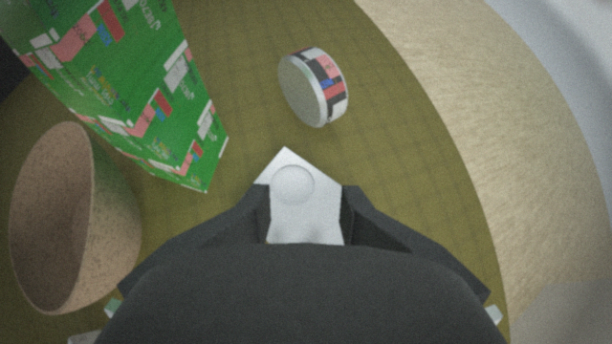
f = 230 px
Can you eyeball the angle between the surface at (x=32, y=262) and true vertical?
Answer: 9°
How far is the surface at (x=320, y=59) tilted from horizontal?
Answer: 6°
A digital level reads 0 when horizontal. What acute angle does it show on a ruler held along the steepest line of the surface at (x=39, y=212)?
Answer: 77°
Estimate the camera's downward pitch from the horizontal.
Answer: 69°
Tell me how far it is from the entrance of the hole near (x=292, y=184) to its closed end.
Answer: 5 millimetres
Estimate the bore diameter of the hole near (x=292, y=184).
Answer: 44 millimetres
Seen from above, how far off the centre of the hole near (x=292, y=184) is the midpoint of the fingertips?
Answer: 40 millimetres
